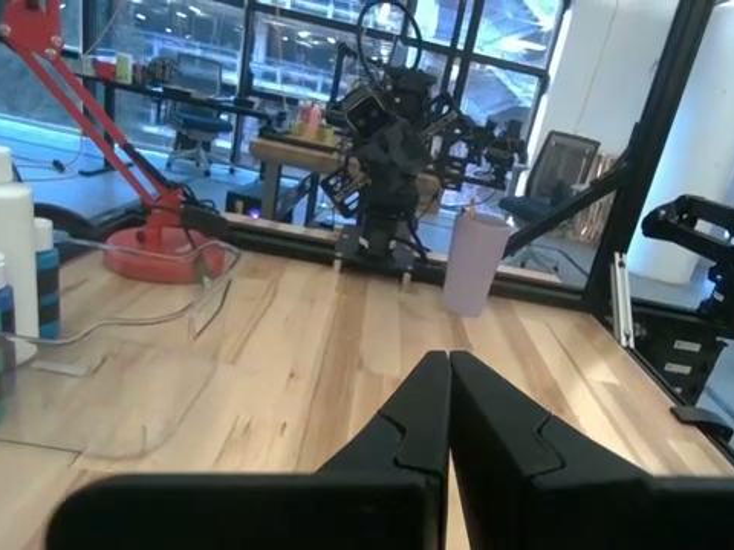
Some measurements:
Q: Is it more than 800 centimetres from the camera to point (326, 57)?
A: Nope.
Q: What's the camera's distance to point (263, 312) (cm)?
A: I'd say 58.2 centimetres.
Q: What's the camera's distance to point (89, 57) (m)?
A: Point (89, 57) sits about 4.107 metres away.
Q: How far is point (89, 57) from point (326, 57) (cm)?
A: The distance is about 186.7 centimetres.
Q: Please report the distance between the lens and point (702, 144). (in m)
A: The depth is 3.600 metres.
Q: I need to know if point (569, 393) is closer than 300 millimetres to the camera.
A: Nope.
